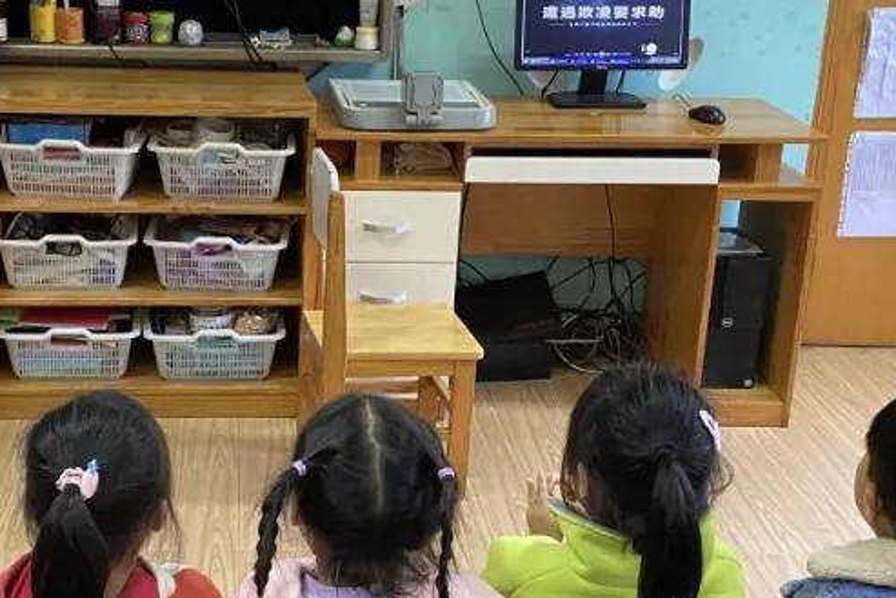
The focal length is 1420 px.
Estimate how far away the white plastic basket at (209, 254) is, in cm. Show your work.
Opposite edges: (144, 242), (290, 245)
Physical size ≈ 35.9 cm
Size in pixels = √((290 - 144)² + (245 - 242)²) = 146 px
Depth = focal length · physical size / size in pixels = 1420 · 35.9 / 146 = 349.2 cm
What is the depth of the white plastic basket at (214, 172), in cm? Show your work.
Opposite edges: (151, 152), (295, 152)
Physical size ≈ 34.5 cm
Size in pixels = 295 - 151 = 144 px
Depth = focal length · physical size / size in pixels = 1420 · 34.5 / 144 = 340.2 cm
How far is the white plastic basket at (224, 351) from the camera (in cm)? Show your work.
Opposite edges: (146, 338), (286, 334)
Physical size ≈ 35.1 cm
Size in pixels = √((286 - 146)² + (338 - 334)²) = 140 px
Depth = focal length · physical size / size in pixels = 1420 · 35.1 / 140 = 356.0 cm
